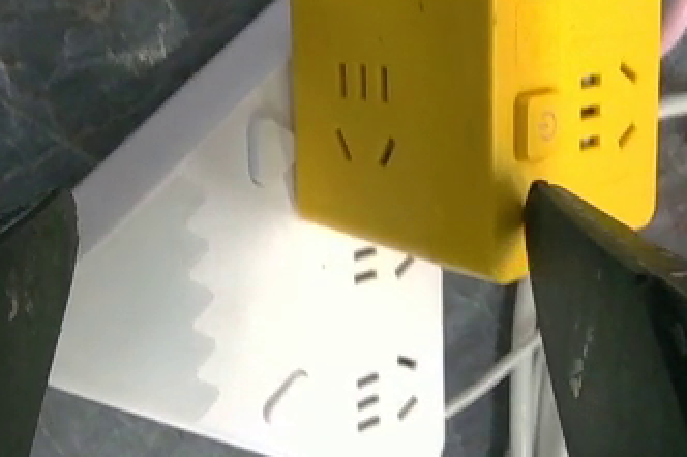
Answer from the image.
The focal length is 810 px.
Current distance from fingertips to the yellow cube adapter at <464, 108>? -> 3.6 cm
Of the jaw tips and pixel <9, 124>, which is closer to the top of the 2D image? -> pixel <9, 124>
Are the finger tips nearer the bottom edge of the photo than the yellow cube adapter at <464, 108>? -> yes
